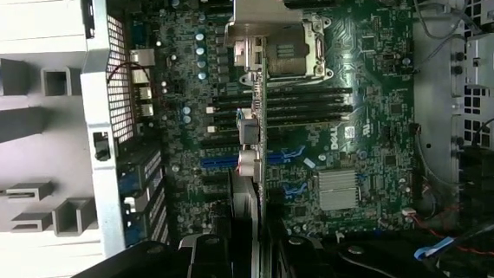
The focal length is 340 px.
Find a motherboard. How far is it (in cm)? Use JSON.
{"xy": [337, 139], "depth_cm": 38.3}
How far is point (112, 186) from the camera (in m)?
0.230
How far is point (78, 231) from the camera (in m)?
0.362
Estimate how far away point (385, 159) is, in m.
0.386
